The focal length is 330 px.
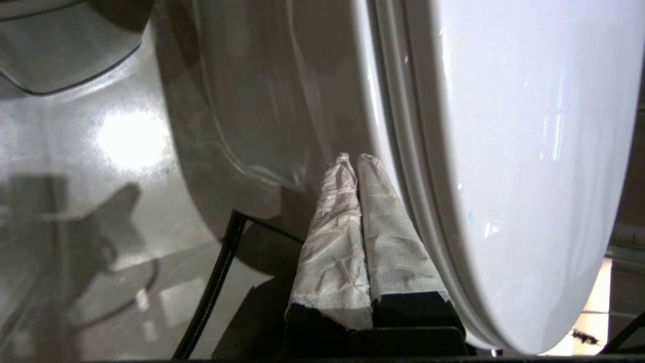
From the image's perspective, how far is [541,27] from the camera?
0.691 ft

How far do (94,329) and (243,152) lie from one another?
335 mm

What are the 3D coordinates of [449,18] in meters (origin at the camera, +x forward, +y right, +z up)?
(0.158, 0.062, 0.082)

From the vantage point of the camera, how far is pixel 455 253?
0.197 metres

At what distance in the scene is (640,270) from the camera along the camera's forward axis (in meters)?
1.044

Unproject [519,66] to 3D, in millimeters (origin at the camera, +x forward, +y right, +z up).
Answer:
(198, 121, 73)

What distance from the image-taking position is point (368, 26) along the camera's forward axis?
17.4 cm

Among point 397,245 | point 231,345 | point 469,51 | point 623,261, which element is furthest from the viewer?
point 623,261

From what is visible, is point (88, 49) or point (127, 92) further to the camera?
point (127, 92)

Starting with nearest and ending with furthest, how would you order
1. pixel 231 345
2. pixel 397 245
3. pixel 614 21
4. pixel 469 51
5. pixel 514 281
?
pixel 397 245
pixel 469 51
pixel 514 281
pixel 614 21
pixel 231 345

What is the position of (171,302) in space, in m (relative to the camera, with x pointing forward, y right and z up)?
(0.522, -0.243, -0.187)

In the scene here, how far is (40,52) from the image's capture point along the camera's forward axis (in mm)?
292

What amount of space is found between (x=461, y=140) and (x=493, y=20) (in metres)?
0.071

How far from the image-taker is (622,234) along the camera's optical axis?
107.8cm

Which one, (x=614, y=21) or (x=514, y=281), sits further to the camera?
(x=614, y=21)

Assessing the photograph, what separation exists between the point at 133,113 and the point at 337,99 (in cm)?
38.9

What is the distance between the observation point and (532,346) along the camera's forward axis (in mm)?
252

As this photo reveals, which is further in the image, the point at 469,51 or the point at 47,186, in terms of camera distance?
the point at 47,186

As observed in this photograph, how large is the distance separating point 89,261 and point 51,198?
0.098 metres

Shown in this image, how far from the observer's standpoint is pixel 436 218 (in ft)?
0.631

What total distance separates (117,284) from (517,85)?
1.772 feet

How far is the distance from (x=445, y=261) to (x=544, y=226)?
97mm

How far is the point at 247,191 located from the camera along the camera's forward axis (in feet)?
1.925
